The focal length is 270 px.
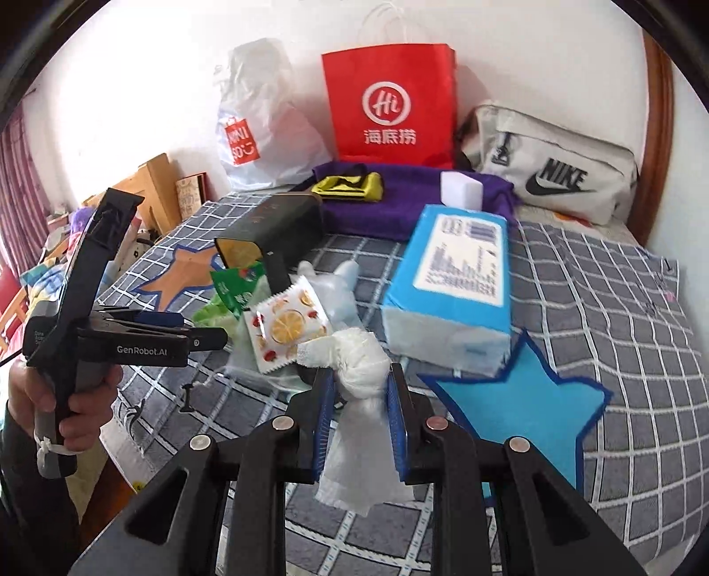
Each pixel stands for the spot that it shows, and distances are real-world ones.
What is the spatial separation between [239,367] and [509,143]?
0.498 metres

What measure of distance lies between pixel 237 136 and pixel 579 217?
657mm

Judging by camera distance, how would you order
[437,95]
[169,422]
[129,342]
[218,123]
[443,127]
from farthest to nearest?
1. [218,123]
2. [443,127]
3. [437,95]
4. [169,422]
5. [129,342]

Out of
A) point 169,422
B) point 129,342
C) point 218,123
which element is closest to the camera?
point 129,342

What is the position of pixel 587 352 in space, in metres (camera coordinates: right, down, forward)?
(0.197, 0.044, 0.173)

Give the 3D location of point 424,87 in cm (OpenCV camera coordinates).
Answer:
(10.6, -35.6, 34.1)

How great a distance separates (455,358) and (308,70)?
659mm

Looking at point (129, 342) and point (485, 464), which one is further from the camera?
point (129, 342)

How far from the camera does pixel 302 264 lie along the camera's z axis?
0.281m

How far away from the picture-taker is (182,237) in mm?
425

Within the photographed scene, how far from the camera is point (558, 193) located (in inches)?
13.71

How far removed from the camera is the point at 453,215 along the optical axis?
0.251 metres

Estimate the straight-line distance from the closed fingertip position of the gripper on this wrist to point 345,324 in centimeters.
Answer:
9.0

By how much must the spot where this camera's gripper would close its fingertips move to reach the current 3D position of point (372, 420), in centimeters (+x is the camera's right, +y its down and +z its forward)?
(0.4, 1.2, -2.4)

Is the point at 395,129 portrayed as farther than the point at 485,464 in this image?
Yes

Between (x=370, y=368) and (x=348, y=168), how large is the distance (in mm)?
476

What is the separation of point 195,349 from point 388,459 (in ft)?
0.527

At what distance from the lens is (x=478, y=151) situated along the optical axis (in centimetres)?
40.5

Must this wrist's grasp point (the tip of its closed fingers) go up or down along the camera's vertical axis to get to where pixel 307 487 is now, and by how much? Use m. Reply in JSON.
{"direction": "down", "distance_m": 0.082}

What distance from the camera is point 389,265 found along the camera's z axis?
0.296 m

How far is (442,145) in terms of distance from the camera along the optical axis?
0.408 meters

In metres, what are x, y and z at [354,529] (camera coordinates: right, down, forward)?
(-0.003, 0.134, 0.120)

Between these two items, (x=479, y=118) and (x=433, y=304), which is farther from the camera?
(x=479, y=118)

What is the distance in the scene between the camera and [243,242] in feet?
0.836

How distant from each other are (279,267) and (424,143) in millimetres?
356

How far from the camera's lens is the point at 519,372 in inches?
7.21

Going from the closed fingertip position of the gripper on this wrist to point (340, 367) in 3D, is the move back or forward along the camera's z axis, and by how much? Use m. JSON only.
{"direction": "back", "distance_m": 0.018}
